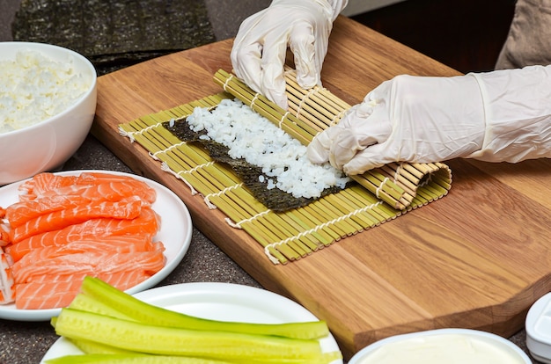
From where the picture was taken, the sliced cucumber near (185, 339) is about 80 centimetres away.
For the sliced cucumber near (185, 339) versus the raw salmon slice near (88, 232), the larger object is the sliced cucumber.
The sliced cucumber near (185, 339) has a width of 2 centimetres.
